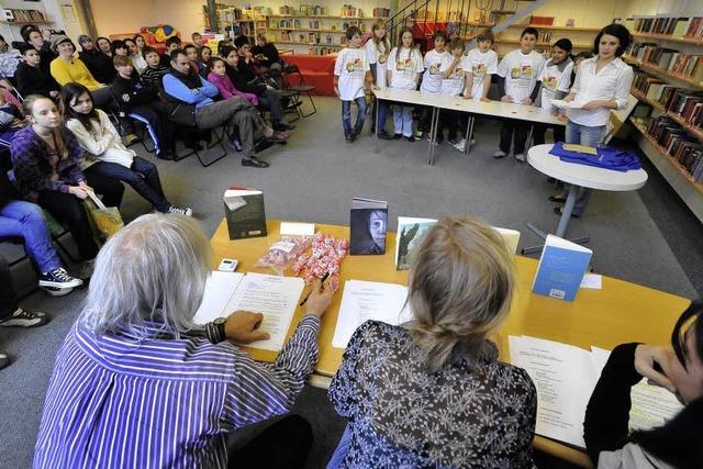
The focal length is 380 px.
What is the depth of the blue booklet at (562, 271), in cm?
138.7
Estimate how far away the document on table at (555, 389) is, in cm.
110.7
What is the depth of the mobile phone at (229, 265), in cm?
156.2
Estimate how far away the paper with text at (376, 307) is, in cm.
137.7
